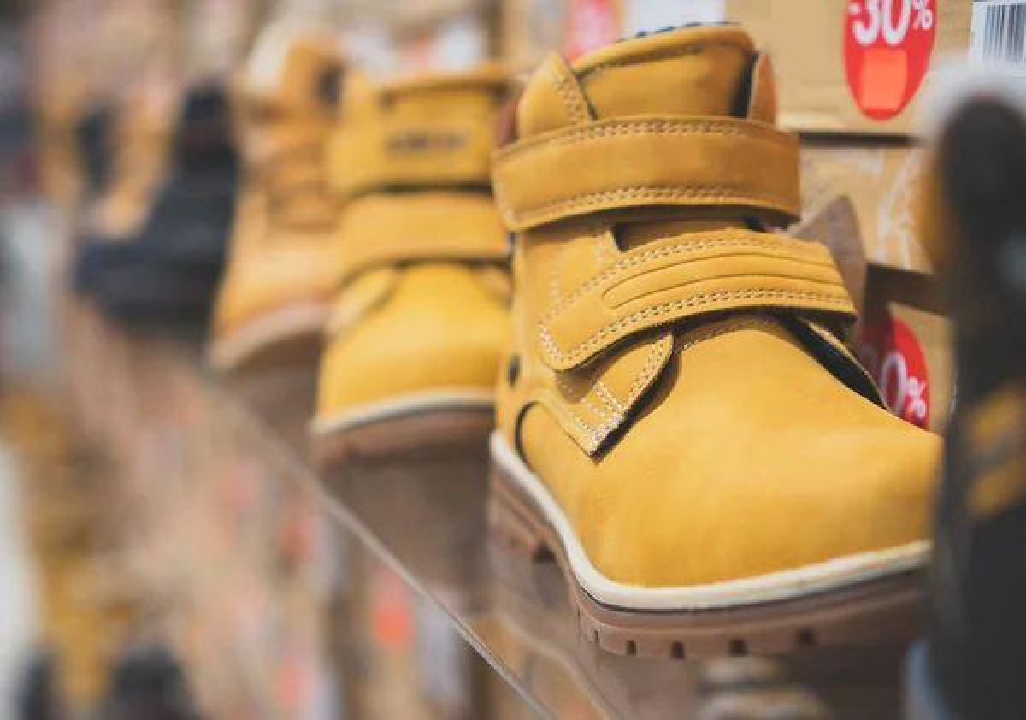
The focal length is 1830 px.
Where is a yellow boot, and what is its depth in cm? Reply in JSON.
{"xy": [691, 370], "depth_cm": 44.0}
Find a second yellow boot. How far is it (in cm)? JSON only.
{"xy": [414, 269], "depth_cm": 62.9}
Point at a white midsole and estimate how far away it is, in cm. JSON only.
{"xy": [703, 592], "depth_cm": 40.4}
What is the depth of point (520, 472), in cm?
51.4
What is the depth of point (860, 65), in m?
0.506
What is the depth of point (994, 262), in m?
0.325
